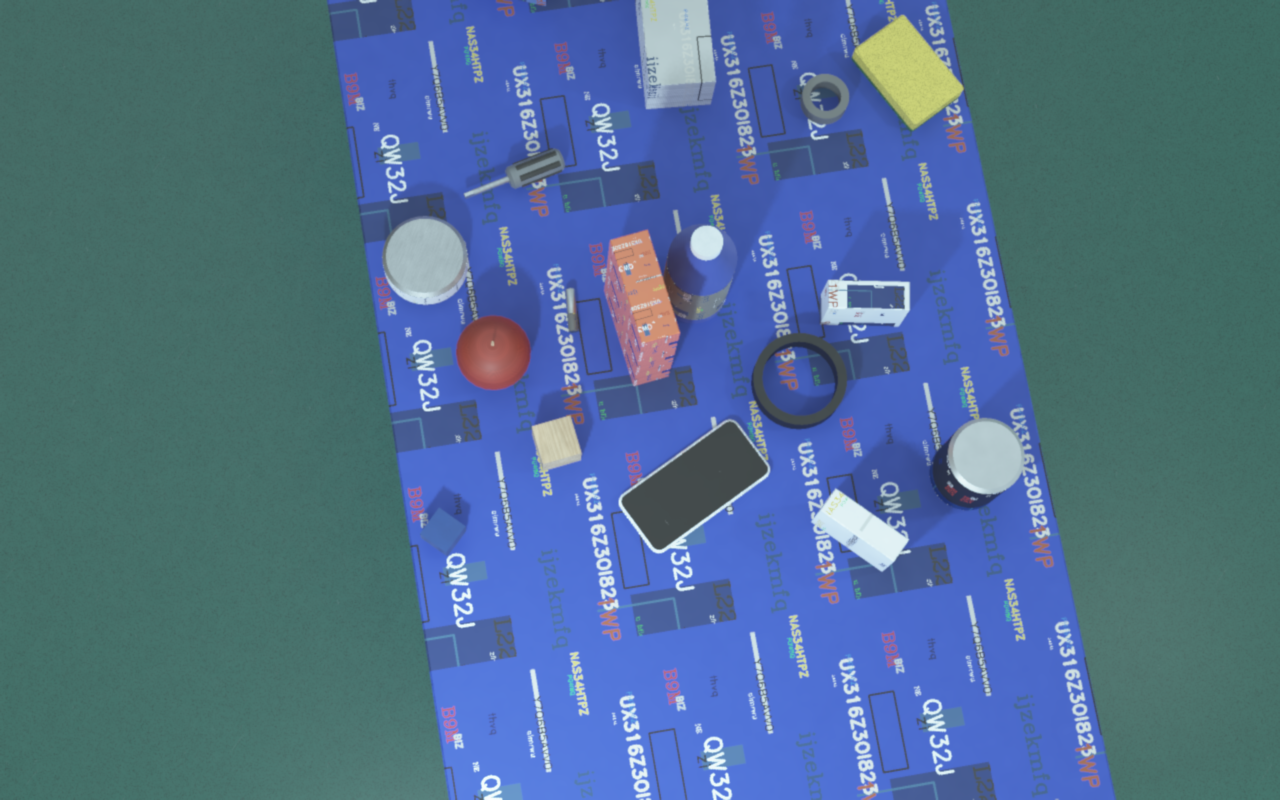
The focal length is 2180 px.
spatial distance the box at [864, 303] to the can at [425, 260] ... 0.44 m
spatial distance the surface at [666, 33] to the surface at [931, 106] ... 0.29 m
spatial distance the surface at [450, 545] to the surface at [982, 458] ... 0.52 m
spatial distance the surface at [832, 75] to the surface at [938, 450] ... 0.41 m
range to the surface at [931, 106] ... 2.25 m
depth order the can at [425, 260] vs the surface at [355, 275] - farther ... the surface at [355, 275]
